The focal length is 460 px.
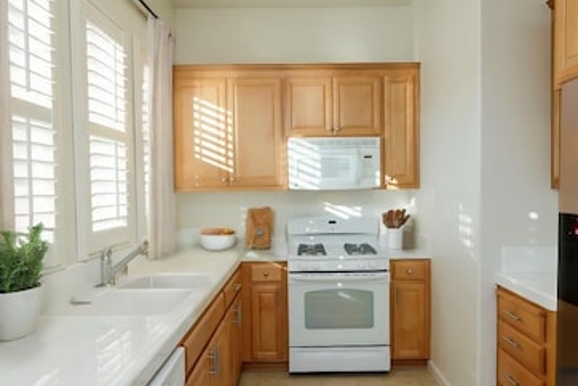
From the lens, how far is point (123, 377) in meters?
1.11

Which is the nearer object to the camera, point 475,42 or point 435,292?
point 475,42

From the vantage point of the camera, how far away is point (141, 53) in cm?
309

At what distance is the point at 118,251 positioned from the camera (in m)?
2.66

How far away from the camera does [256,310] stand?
3.35 metres

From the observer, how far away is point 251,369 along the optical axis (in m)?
3.43

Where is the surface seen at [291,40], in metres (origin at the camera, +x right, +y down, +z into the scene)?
(0.03, -1.27, 3.86)

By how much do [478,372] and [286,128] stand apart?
85.5 inches

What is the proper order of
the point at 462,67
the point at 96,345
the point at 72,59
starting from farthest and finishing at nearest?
the point at 462,67 > the point at 72,59 > the point at 96,345

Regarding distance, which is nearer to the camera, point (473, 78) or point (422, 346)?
point (473, 78)

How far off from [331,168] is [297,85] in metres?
0.71

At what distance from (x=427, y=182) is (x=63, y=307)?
2514mm

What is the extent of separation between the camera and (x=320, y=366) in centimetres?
325

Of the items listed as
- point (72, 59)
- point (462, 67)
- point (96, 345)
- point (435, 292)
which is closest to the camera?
point (96, 345)

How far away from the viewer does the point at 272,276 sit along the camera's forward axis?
3352 millimetres

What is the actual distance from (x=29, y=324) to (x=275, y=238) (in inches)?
98.8

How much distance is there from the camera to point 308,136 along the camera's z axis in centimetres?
359

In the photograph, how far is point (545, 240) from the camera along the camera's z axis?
2.35m

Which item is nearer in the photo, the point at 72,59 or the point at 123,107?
the point at 72,59

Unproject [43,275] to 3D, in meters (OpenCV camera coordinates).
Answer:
(-0.98, 0.33, 1.86)

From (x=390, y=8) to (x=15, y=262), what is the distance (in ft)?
11.3

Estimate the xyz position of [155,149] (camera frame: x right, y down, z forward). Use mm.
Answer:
(-893, -292, 3136)

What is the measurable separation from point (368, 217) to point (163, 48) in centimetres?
202
